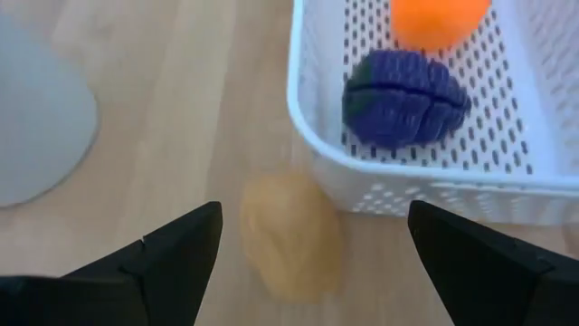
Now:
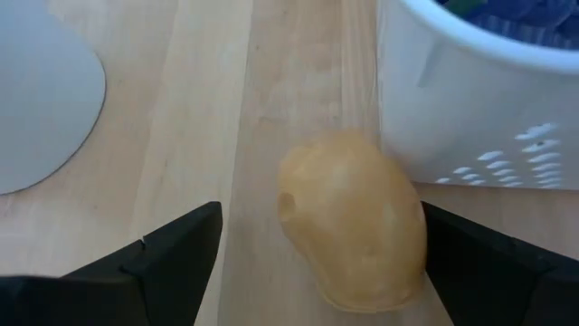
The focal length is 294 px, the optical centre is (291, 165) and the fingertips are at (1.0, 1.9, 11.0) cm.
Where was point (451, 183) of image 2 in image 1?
[363, 212]
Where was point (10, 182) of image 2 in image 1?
[10, 194]
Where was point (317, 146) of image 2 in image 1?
[269, 182]
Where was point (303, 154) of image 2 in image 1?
[260, 187]
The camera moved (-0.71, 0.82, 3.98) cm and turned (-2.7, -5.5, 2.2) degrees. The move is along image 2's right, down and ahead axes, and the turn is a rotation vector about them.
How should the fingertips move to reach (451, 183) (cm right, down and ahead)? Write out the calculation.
Same point in image 1: (363, 212)
Lens distortion: small
Without the rotation = (363, 212) rotated by (2.7, 5.5, -2.2) degrees = (395, 196)
Disparity in x = 395 − 451 = -56 px
Pixels from centre = 395 − 291 = 104 px
Depth = (focal length × move right − pixels from centre × move ahead) / disparity = (294 × (-0.71) − 104 × 3.98) / (-56) = (-208.74 − 413.92) / (-56) = -622.66 / (-56) = 11.1 cm
Right of the camera = (x − centre x) × depth / focal length = (451 − 291) × 11.1 / 294 = 6.0 cm
Down from the camera = (y − centre y) × depth / focal length = (183 − 165) × 11.1 / 294 = 0.7 cm
Offset = (right, down, depth) − fingertips = (6.0, 0.7, 11.1) − (1.0, 1.9, 11.0) = (5.0, -1.2, 0.1) cm
Would the fingertips close on that exact spot? no
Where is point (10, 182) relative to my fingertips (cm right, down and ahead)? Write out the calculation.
Same point in image 1: (10, 194)
Lens distortion: small
Without the rotation = (10, 194) rotated by (2.7, 5.5, -2.2) degrees = (61, 188)
Disparity in x = 61 − 10 = 51 px
Pixels from centre = 61 − 291 = -230 px
Depth = (focal length × move right − pixels from centre × move ahead) / disparity = (294 × (-0.71) − (-230) × 3.98) / 51 = (-208.74 − (-915.4)) / 51 = 706.66 / 51 = 13.9 cm
Right of the camera ≈ -13.5 cm
Down from the camera ≈ 0.8 cm
Offset = (right, down, depth) − fingertips = (-13.5, 0.8, 13.9) − (1.0, 1.9, 11.0) = (-14.5, -1.1, 2.9) cm
Would the fingertips close on that exact spot? no
